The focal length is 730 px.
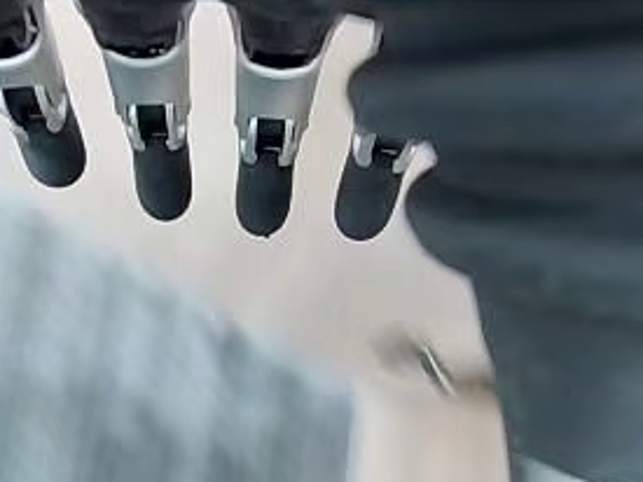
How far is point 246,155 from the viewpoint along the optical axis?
17.8 centimetres

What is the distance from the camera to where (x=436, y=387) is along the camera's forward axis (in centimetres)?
48.9

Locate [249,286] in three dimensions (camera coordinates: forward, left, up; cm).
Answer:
(49.9, 4.9, -3.0)

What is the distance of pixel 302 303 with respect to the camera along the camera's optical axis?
477 mm

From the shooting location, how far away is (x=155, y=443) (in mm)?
536

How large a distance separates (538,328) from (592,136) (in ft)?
0.052

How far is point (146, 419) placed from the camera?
0.541 m

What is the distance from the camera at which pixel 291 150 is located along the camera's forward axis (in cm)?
17.6

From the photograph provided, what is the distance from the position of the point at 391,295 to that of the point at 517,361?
34.2 cm

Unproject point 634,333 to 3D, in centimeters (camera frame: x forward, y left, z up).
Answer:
(5.8, -2.3, -0.7)

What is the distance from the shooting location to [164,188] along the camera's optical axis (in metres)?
0.185

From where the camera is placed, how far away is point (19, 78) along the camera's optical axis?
13.8 cm

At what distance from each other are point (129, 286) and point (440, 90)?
0.542 m

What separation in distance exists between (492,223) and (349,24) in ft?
0.756

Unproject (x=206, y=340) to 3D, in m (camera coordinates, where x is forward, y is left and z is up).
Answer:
(0.578, 0.091, -0.078)

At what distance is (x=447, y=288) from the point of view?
37.2 cm
